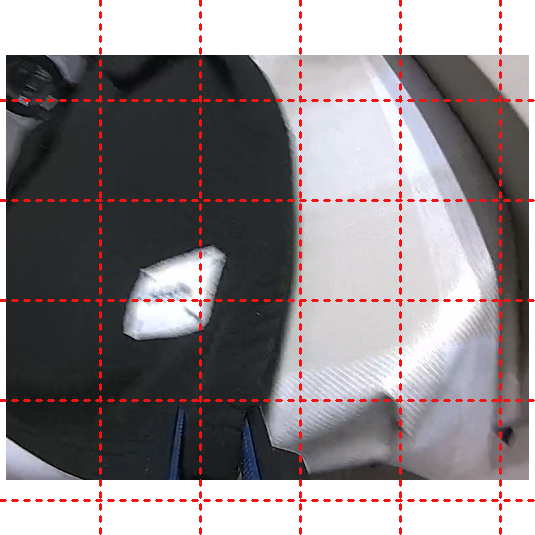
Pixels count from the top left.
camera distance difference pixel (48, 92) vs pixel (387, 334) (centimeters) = 186.9
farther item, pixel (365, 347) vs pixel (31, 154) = pixel (31, 154)
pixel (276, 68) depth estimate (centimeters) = 28.3
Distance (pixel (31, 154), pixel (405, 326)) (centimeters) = 67.4
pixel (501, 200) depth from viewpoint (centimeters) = 15.3
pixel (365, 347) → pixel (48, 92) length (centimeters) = 254.9
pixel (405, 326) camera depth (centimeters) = 14.6
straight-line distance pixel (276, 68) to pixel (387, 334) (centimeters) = 22.5
